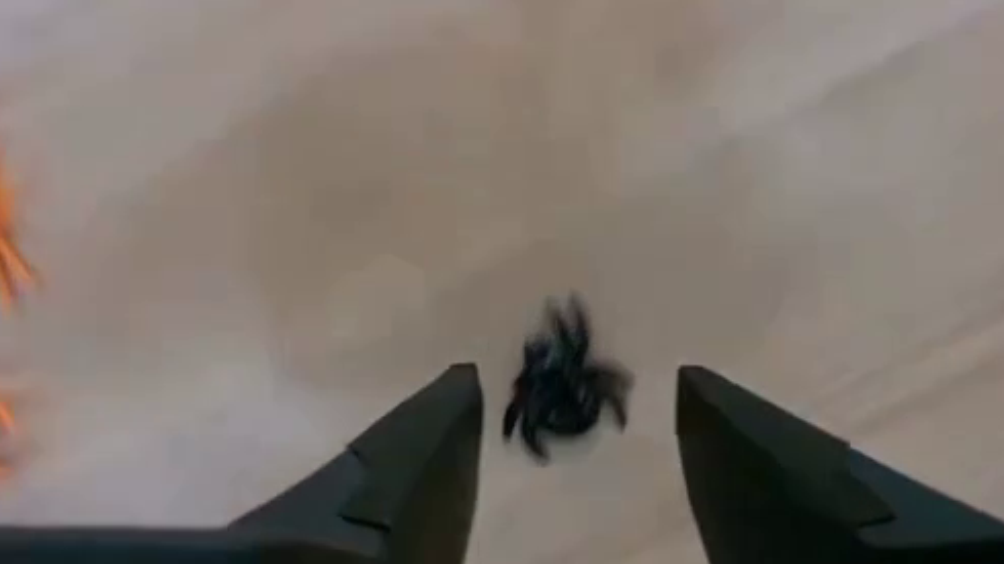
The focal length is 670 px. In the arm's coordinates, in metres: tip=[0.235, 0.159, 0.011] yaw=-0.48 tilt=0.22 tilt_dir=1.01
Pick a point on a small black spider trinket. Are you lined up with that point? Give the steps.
Small black spider trinket: pixel (562, 398)
Where the gripper would land: (577, 369)
Offset right in the picture ≈ -0.003 m
Offset up in the picture ≈ -0.006 m
Picture right, in the arm's axes = (cos(yaw), sin(yaw)) = (cos(-0.48), sin(-0.48)) = (0.887, -0.462)
Picture up, in the arm's axes = (-sin(yaw), cos(yaw)) = (0.462, 0.887)
Move = offset right * picture right + offset up * picture up = -0.003 * (0.887, -0.462) + (-0.006) * (0.462, 0.887) = (-0.005, -0.004) m
Target = tip + move = (0.235, 0.159) + (-0.005, -0.004) = (0.230, 0.155) m
Distance to move = sqrt((-0.005)^2 + (-0.004)^2) = 0.006 m
Lined up (within 0.02 m)? 0.006 < 0.02, so yes
